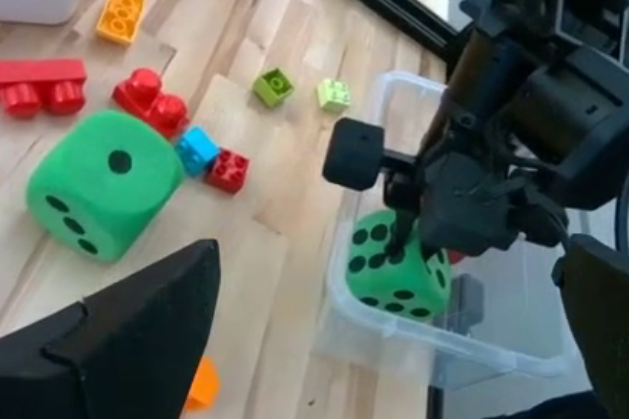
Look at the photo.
Should the gripper head left in the camera's view if it wants to get sideways closer to the blue block located at column 197, row 149? -> yes
If this image were displayed normally, would the blue block located at column 197, row 149 show up on the right or left half? -> left
